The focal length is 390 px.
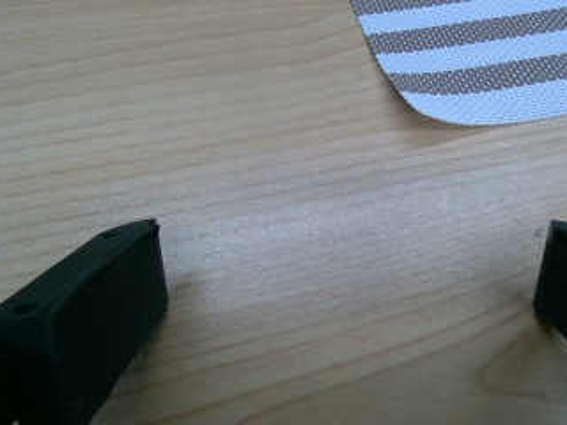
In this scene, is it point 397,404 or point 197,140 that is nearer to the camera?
point 397,404

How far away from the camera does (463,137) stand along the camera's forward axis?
11.7 centimetres

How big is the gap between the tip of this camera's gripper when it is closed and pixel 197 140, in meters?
0.055

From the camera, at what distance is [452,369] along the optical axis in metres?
0.089

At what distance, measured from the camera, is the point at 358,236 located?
105 mm

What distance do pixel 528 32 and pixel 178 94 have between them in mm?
128

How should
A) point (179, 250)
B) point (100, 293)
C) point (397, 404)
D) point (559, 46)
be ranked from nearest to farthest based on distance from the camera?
point (100, 293)
point (397, 404)
point (179, 250)
point (559, 46)

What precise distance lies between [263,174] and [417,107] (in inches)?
2.05

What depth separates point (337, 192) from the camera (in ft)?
0.364

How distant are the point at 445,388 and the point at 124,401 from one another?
0.074 meters

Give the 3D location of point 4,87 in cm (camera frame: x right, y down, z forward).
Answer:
(-9.4, -4.2, 13.6)

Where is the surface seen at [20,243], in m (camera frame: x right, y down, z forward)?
(-0.072, 0.008, 0.110)

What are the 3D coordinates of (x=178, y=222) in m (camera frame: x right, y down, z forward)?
(-0.029, 0.003, 0.110)

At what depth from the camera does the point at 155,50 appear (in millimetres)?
141

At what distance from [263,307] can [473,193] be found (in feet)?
0.223

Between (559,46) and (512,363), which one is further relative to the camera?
(559,46)

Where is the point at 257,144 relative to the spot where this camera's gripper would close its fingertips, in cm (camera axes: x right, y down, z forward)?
(-2.6, -2.9, 0.8)

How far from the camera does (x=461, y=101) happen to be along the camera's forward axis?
4.76 inches

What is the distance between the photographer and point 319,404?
87 mm

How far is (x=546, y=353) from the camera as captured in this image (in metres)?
0.089

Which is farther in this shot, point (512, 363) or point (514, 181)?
point (514, 181)

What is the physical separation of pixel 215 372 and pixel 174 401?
0.035 ft

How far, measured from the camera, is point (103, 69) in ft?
0.451

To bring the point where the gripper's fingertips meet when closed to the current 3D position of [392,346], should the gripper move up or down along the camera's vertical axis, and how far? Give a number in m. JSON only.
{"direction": "down", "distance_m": 0.025}

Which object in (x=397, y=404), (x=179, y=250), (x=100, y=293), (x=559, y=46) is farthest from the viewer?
(x=559, y=46)

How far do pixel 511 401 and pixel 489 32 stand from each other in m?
0.123

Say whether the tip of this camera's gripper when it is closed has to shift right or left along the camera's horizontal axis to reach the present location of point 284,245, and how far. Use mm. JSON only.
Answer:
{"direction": "left", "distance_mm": 18}
